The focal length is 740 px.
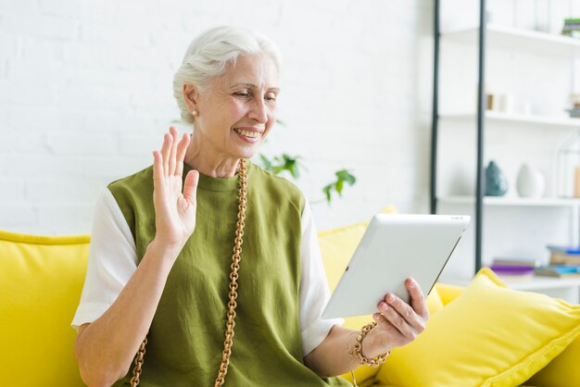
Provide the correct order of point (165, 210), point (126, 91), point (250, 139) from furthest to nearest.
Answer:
point (126, 91)
point (250, 139)
point (165, 210)

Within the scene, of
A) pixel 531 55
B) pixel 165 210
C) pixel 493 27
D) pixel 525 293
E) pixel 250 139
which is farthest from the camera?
pixel 531 55

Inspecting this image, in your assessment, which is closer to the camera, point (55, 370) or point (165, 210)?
point (165, 210)

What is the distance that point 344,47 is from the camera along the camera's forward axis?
10.1ft

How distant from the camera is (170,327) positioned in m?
1.52

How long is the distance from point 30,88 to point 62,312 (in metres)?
0.90

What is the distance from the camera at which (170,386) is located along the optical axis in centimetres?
150

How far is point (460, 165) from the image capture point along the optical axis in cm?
351

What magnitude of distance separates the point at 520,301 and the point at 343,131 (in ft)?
4.42

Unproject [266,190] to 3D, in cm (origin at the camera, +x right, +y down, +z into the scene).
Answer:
(-6, -1, 173)

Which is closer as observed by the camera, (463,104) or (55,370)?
(55,370)

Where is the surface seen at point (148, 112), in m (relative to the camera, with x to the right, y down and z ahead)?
(-0.49, -0.28, 2.55)

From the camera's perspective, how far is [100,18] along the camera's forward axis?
95.8 inches

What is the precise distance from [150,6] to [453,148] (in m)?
1.62

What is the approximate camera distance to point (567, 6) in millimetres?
3867

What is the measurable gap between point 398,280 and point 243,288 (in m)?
0.37

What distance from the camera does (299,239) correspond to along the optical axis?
5.56 ft

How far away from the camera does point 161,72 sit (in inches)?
102

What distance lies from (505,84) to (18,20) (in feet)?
7.73

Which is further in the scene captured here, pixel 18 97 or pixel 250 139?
pixel 18 97

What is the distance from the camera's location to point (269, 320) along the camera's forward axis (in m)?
1.59

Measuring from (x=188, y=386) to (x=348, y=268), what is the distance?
452mm

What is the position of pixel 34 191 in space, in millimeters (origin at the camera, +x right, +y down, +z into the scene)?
(-805, -7, 2332)
